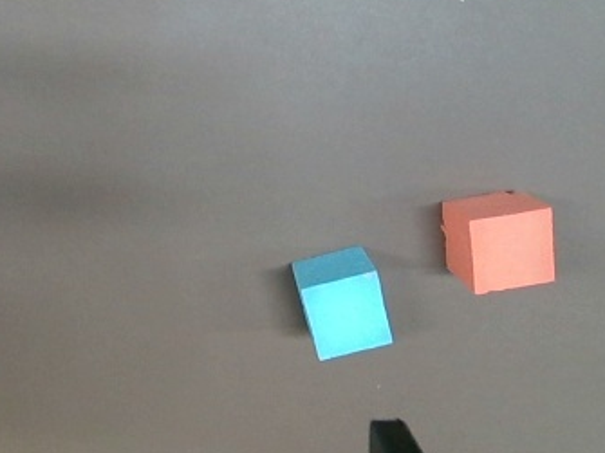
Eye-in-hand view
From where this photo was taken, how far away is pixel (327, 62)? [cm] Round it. Approximately 54 cm.
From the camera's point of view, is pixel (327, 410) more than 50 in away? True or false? False.
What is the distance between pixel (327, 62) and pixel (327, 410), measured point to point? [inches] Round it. Approximately 12 in.
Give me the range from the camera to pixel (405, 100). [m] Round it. Approximately 0.56 m.
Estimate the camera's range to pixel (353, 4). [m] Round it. Approximately 0.53 m.
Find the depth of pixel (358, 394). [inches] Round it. Approximately 25 in.
